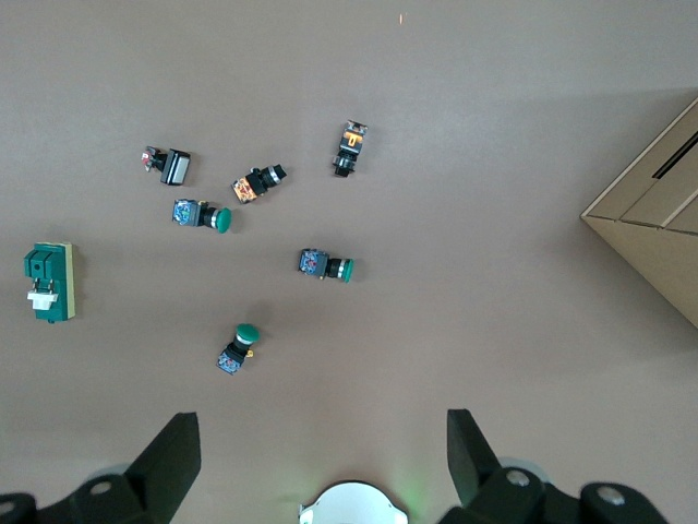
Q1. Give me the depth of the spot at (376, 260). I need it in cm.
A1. Approx. 65 cm

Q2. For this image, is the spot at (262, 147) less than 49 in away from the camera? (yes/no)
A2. Yes

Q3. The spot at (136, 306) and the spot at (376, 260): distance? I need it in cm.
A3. Approx. 39 cm

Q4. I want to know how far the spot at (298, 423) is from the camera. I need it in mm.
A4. Approx. 711 mm

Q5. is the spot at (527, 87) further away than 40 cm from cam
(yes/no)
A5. Yes

